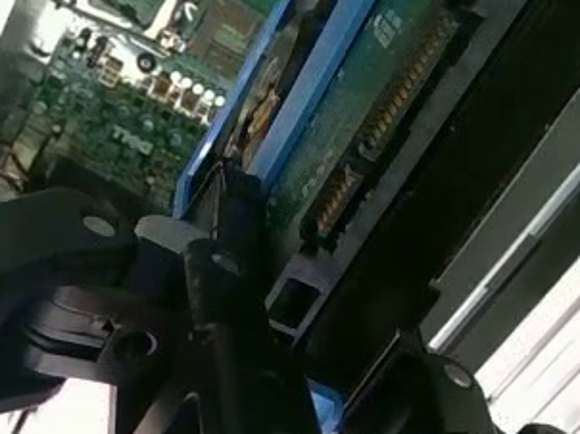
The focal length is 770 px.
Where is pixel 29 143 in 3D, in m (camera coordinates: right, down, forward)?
(-0.158, -0.045, 0.462)

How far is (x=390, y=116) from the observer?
12.0 cm

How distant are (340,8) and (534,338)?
1.565 feet

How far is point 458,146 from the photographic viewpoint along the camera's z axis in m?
0.119

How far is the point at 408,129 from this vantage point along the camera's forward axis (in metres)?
0.119

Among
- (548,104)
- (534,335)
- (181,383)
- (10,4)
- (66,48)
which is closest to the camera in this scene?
(181,383)

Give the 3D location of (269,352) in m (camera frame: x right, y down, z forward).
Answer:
(-0.003, 0.017, 0.094)

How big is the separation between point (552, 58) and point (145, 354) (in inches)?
2.85

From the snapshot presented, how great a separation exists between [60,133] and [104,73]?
0.050 meters

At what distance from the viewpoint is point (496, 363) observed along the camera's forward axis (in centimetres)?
58.6

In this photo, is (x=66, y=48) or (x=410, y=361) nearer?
(x=410, y=361)

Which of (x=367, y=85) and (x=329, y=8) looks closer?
(x=367, y=85)

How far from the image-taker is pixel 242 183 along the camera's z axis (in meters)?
0.154

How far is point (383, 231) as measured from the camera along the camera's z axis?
12.4 cm

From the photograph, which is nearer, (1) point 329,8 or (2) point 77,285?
(2) point 77,285

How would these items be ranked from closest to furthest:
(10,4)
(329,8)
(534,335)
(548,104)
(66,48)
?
1. (548,104)
2. (329,8)
3. (10,4)
4. (66,48)
5. (534,335)

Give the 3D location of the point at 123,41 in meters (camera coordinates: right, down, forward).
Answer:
(-0.096, -0.100, 0.445)

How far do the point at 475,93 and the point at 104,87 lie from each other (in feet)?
1.213

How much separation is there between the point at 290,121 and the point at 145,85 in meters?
0.319

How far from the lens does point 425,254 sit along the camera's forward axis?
0.414 ft

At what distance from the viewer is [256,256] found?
0.426 ft

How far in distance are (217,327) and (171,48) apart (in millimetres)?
372

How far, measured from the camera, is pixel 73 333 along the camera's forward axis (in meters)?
0.103
